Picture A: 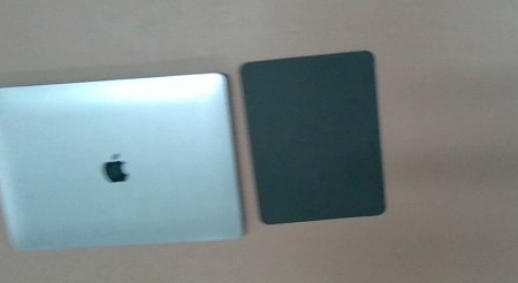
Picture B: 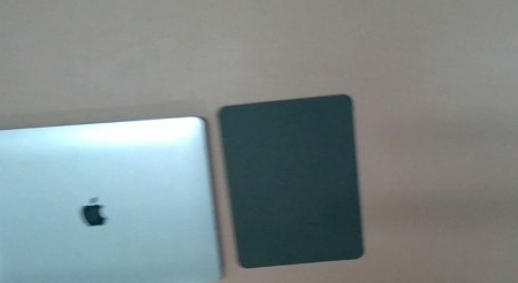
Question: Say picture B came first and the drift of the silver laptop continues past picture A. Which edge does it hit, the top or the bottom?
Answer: The top

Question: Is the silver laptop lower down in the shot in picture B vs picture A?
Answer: Yes

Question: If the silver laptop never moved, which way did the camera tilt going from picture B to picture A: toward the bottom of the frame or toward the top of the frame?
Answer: Toward the bottom of the frame

